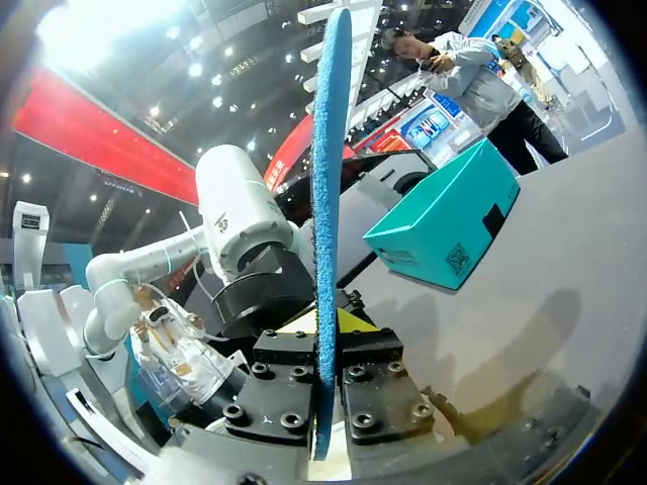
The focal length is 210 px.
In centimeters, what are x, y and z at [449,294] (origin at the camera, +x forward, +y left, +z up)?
(31.7, -20.9, -10.7)

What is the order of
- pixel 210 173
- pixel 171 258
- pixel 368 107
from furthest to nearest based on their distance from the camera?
pixel 368 107, pixel 171 258, pixel 210 173

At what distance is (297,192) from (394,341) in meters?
2.699

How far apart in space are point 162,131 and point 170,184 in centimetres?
143.7

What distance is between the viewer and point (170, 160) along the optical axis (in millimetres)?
4140

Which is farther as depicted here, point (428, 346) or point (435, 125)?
point (435, 125)

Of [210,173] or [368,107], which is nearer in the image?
[210,173]

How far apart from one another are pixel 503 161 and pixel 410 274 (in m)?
0.349

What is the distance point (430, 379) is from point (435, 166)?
125.06 inches

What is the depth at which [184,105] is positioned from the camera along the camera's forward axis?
12.016ft

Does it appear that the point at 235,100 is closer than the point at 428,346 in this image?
No

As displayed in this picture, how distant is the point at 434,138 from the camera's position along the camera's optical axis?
552.7 cm

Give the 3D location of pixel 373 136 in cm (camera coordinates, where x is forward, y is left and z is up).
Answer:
(642.1, -147.6, 313.1)

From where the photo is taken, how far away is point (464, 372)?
0.539ft

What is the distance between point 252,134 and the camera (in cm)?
556.4

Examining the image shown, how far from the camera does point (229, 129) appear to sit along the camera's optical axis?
499.6 centimetres

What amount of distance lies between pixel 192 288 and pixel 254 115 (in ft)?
15.895

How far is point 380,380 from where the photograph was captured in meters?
0.062

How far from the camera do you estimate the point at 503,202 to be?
322 millimetres

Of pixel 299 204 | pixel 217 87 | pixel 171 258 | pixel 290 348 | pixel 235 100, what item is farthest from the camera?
pixel 235 100

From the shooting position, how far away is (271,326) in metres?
0.171

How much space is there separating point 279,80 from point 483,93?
5768 mm

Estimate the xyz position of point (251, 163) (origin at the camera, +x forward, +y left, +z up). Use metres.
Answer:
(0.288, 0.112, 0.102)
